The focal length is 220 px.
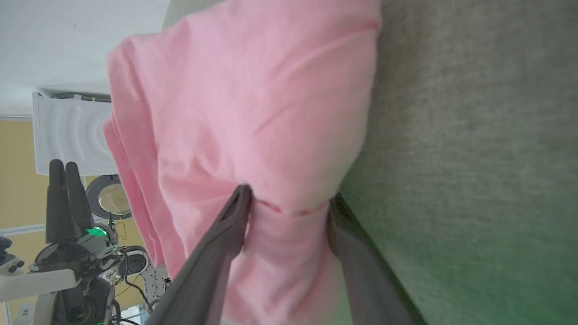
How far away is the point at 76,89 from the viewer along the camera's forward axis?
85.3cm

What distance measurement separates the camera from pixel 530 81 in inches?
1.79

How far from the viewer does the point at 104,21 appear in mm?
553

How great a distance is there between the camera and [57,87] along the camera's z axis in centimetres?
81.0

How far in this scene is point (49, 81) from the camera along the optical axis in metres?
0.770

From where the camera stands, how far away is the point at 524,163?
0.155 feet

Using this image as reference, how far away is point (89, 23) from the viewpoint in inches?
21.54
